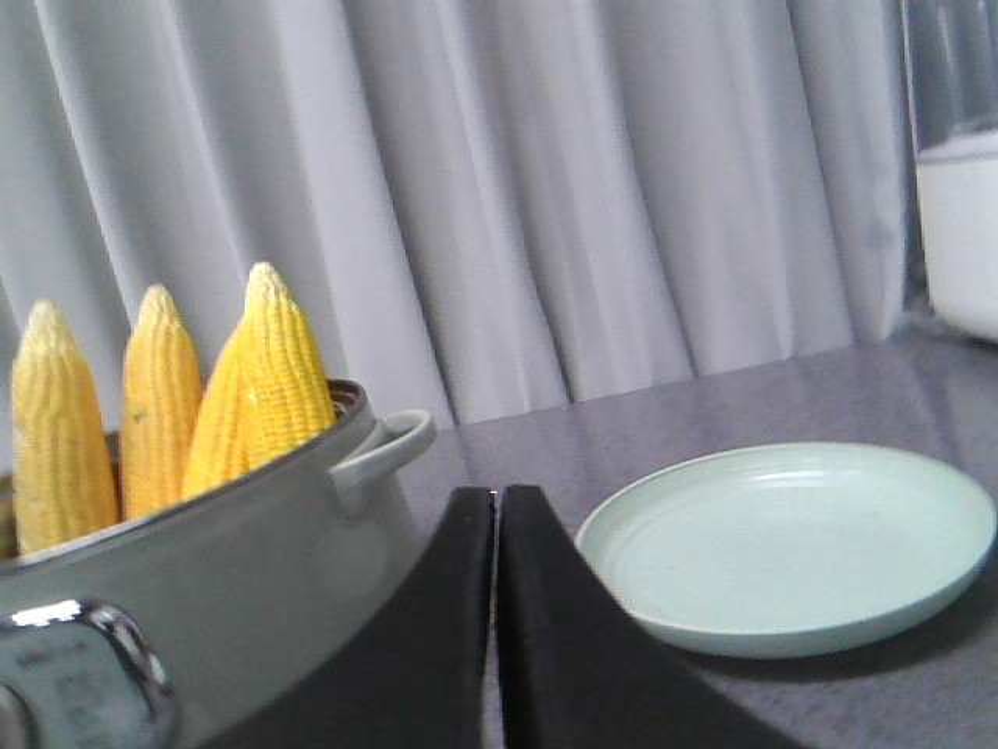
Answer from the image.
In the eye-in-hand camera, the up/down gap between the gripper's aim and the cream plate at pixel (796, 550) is 0.167 m down.
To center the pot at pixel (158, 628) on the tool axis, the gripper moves 0.125 m left and 0.129 m down.
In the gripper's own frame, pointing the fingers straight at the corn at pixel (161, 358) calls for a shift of 0.198 m left and 0.101 m down.
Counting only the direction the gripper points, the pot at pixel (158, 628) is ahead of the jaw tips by 0.133 m.
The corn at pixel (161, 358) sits 0.465 m from the camera.
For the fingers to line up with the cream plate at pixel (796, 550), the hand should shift 0.154 m right.
